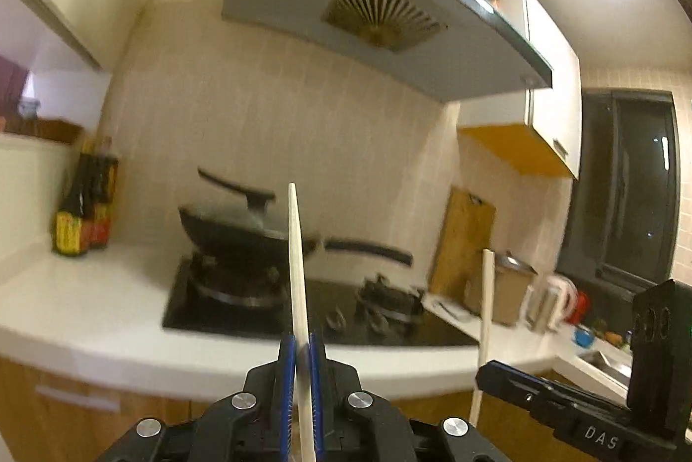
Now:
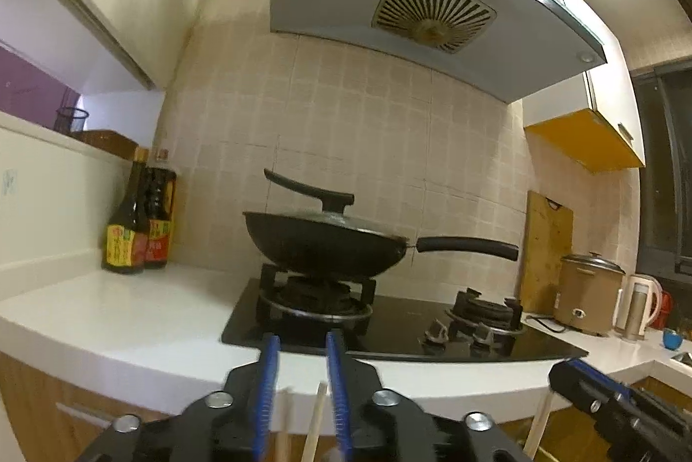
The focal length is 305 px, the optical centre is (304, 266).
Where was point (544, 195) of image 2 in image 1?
[467, 190]
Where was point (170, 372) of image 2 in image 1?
[127, 357]
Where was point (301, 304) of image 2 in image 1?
[224, 286]
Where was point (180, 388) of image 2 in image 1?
[136, 368]
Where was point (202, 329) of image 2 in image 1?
[146, 314]
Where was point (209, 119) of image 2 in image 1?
[151, 103]
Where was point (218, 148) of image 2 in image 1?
[158, 132]
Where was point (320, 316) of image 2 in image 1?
[240, 299]
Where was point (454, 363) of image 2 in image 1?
[348, 346]
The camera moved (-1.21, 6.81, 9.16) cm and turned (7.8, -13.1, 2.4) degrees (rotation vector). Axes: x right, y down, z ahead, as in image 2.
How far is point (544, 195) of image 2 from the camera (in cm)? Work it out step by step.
Match in image 1: (467, 190)
Lens distortion: too large to triangulate
Depth by eye ≈ 91.4 cm
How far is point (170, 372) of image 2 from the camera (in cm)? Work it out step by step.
Match in image 1: (127, 357)
Lens distortion: too large to triangulate
Depth by eye ≈ 25.7 cm
